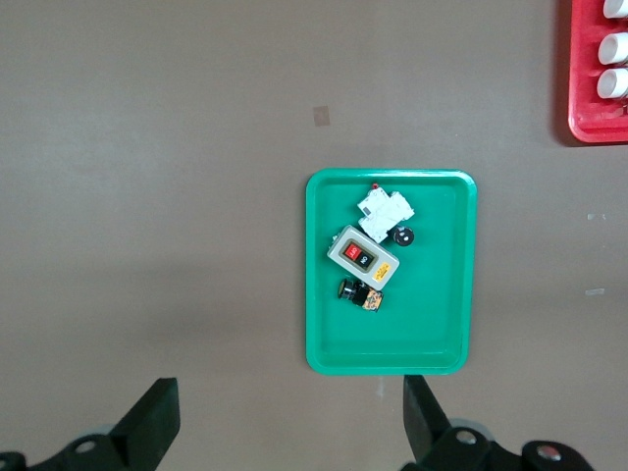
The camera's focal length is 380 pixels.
**16 centimeters: is the green tray seen at <417, 334> wider than that?
A) No B) Yes**
B

